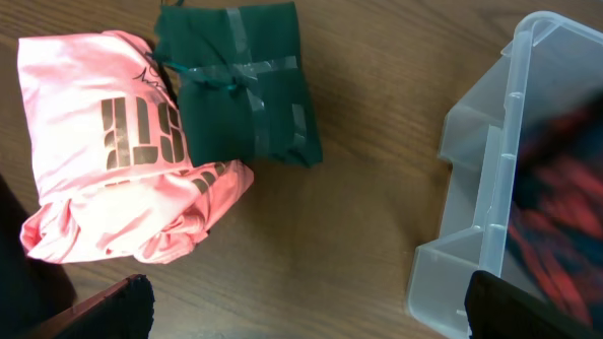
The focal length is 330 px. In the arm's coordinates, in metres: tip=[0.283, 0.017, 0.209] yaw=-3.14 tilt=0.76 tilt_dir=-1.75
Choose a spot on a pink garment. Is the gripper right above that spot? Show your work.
Pink garment: pixel (134, 204)
Where the gripper would land: (260, 276)
Offset right in the image ~ -0.106 m
Offset up in the image ~ 0.055 m
Image right, in the arm's axes = (cos(yaw), sin(yaw)) = (cos(-3.14), sin(-3.14)) = (-1.000, -0.002)
Image up, in the arm's axes = (-sin(yaw), cos(yaw)) = (0.002, -1.000)
Move = offset right * image right + offset up * image up = -0.106 * (-1.000, -0.002) + 0.055 * (0.002, -1.000) = (0.106, -0.055) m
Goal = tip + move = (0.283, 0.017) + (0.106, -0.055) = (0.389, -0.038) m
Distance to move = sqrt(0.106**2 + (-0.055)**2) = 0.119 m
Lined up (within 0.02 m)? 0.119 >= 0.02, so no
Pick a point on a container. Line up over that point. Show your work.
Container: pixel (560, 62)
Where the gripper would land: (260, 276)
Offset right in the image ~ 0.248 m
Offset up in the image ~ 0.185 m
Image right, in the arm's axes = (cos(yaw), sin(yaw)) = (cos(-3.14), sin(-3.14)) = (-1.000, -0.002)
Image up, in the arm's axes = (-sin(yaw), cos(yaw)) = (0.002, -1.000)
Move = offset right * image right + offset up * image up = 0.248 * (-1.000, -0.002) + 0.185 * (0.002, -1.000) = (-0.248, -0.185) m
Goal = tip + move = (0.283, 0.017) + (-0.248, -0.185) = (0.035, -0.168) m
Distance to move = sqrt((-0.248)**2 + (-0.185)**2) = 0.309 m
Already lined up (within 0.02 m)? 0.309 >= 0.02, so no
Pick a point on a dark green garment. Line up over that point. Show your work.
Dark green garment: pixel (222, 125)
Where the gripper would land: (260, 276)
Offset right in the image ~ -0.041 m
Offset up in the image ~ 0.123 m
Image right, in the arm's axes = (cos(yaw), sin(yaw)) = (cos(-3.14), sin(-3.14)) = (-1.000, -0.002)
Image up, in the arm's axes = (-sin(yaw), cos(yaw)) = (0.002, -1.000)
Move = offset right * image right + offset up * image up = -0.041 * (-1.000, -0.002) + 0.123 * (0.002, -1.000) = (0.041, -0.123) m
Goal = tip + move = (0.283, 0.017) + (0.041, -0.123) = (0.324, -0.106) m
Distance to move = sqrt(0.041**2 + (-0.123)**2) = 0.130 m
Already lined up (within 0.02 m)? 0.130 >= 0.02, so no
